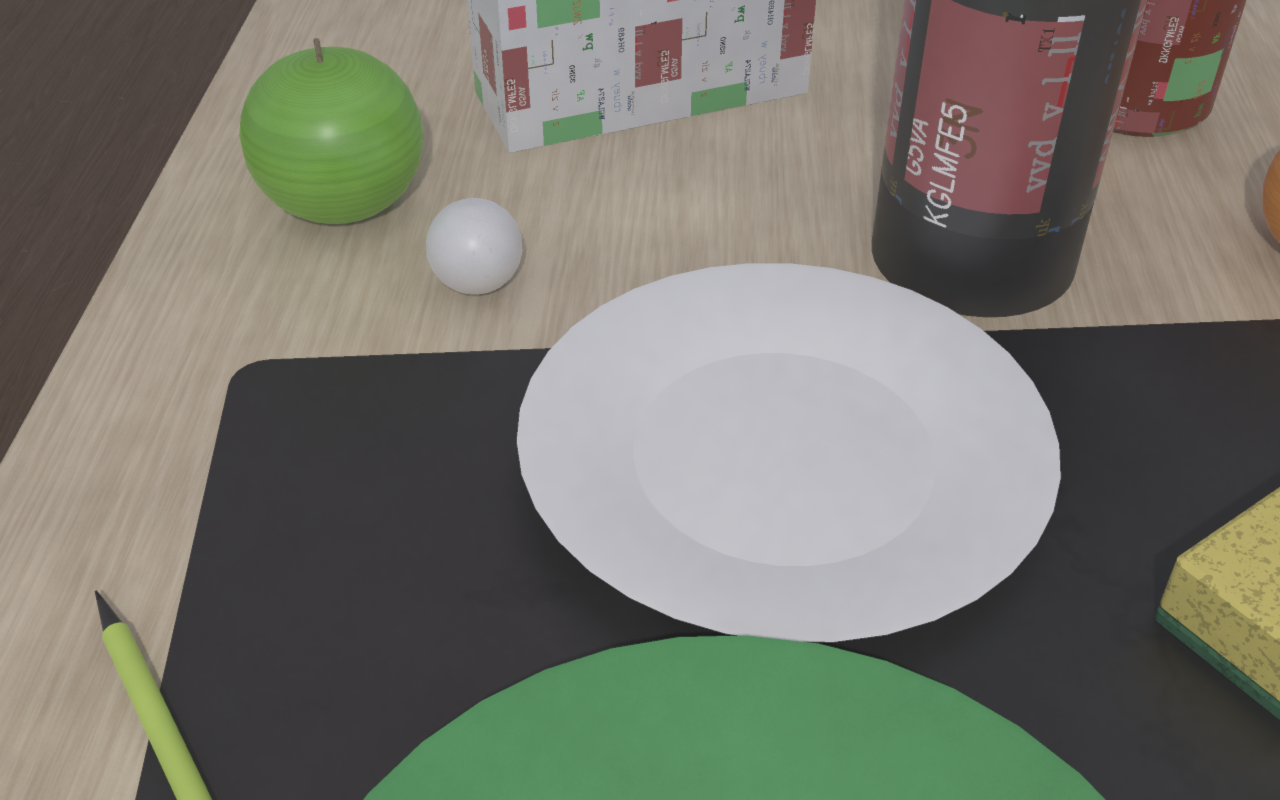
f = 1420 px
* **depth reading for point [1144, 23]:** 64.5 cm.
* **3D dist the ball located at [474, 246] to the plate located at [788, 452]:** 15.4 cm.
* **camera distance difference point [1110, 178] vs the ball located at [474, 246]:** 9.2 cm.
